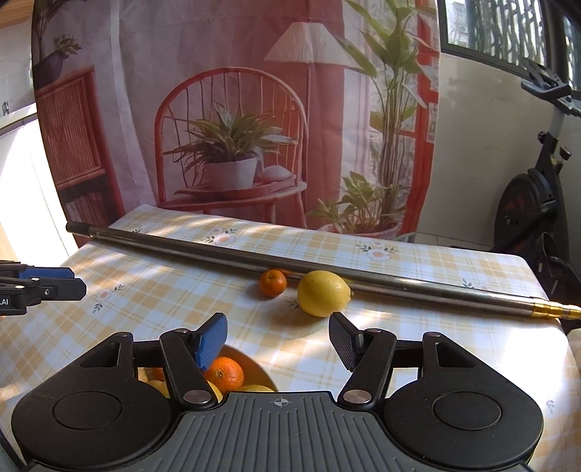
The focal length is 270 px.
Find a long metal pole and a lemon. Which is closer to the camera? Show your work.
Long metal pole: at (362, 281), depth ≈ 33.4 cm
Lemon: at (323, 294), depth ≈ 29.3 cm
Comparison: 29.3 < 33.4
Closer to the camera: lemon
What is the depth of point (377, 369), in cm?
6.7
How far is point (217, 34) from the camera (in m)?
0.47
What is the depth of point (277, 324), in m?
0.31
